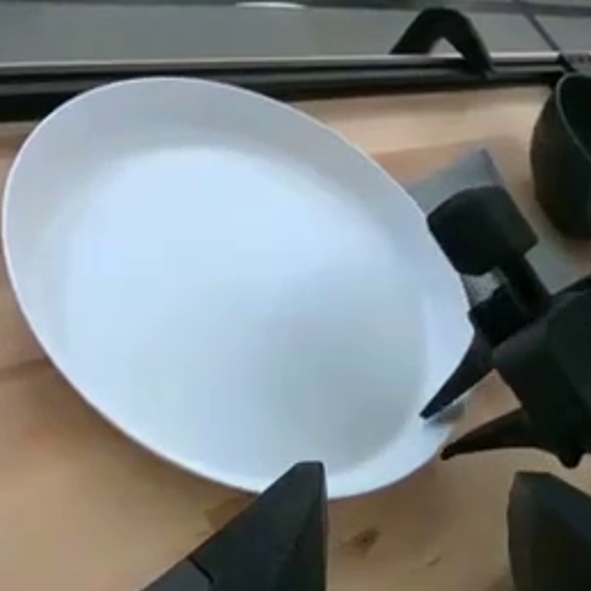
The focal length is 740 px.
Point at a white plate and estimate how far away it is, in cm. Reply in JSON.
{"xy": [232, 269], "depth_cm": 41.4}
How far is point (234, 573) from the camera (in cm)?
7.1
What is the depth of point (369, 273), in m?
0.468
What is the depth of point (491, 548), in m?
0.405
